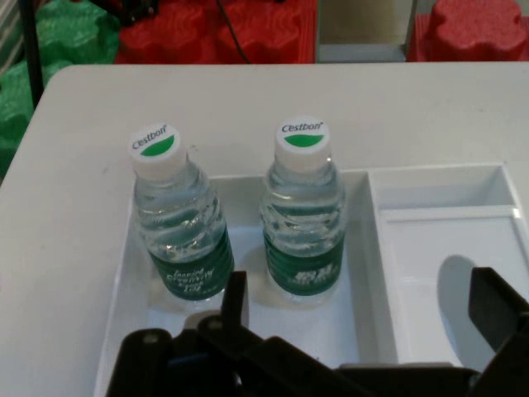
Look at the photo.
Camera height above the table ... 40.1cm
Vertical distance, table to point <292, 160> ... 18.3cm
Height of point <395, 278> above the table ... 7.3cm
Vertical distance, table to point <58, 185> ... 0.0cm
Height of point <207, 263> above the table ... 8.7cm
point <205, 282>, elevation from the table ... 6.2cm
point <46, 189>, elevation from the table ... 0.0cm
